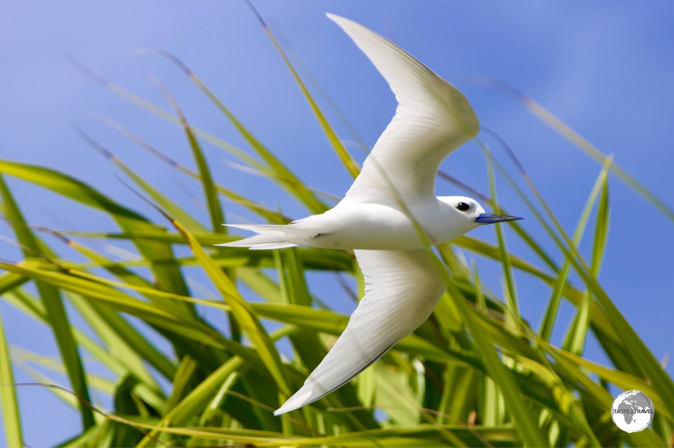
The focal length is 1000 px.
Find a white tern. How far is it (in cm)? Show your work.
Position in the image: (386, 215)
Edges: (327, 393), (427, 67)
Size in the image = sqrt((427 - 327)^2 + (393 - 67)^2) = 341 px
Real size: about 33.0 cm
Distance = focal length * real size / size in the image = 1000 * 33.0 / 341 = 96.8 cm
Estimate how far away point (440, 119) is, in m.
0.948
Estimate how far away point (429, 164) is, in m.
0.984
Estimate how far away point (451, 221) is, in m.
0.980
